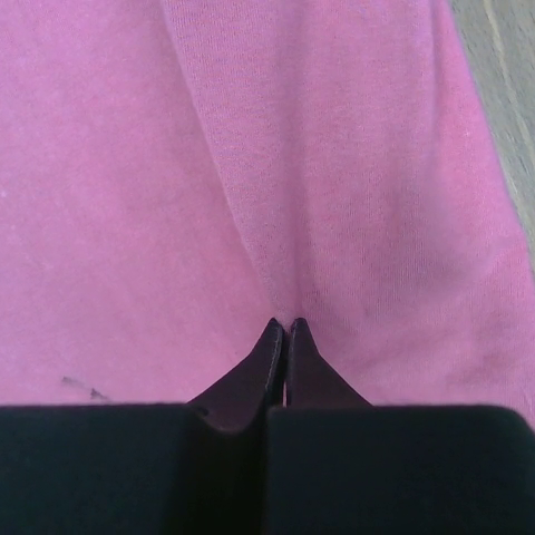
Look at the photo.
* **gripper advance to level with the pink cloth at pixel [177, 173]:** 2.0 in.
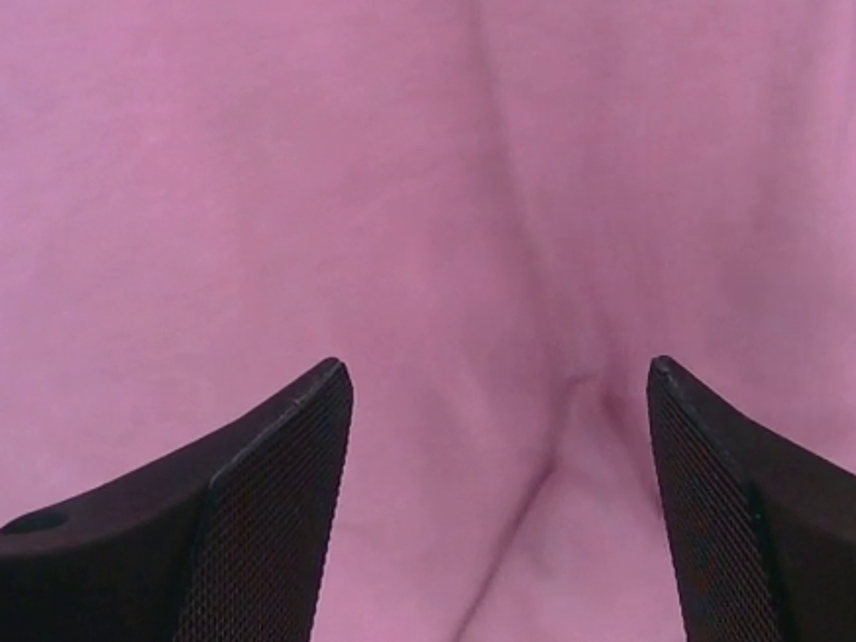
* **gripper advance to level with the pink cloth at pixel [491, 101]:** 2.4 in.
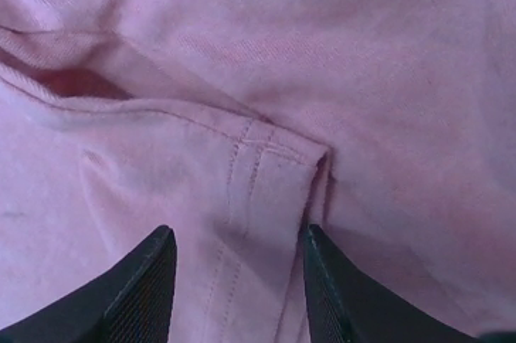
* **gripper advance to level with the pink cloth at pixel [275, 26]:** 1.3 in.
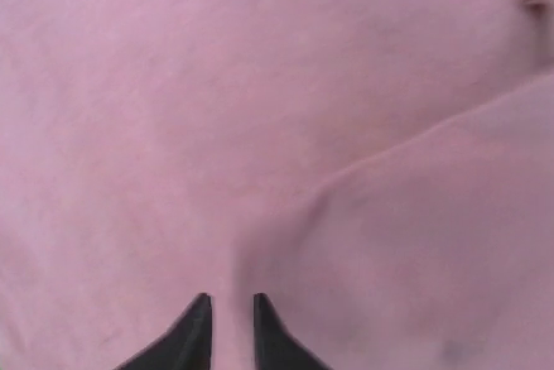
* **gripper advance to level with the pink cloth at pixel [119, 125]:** 3.1 in.
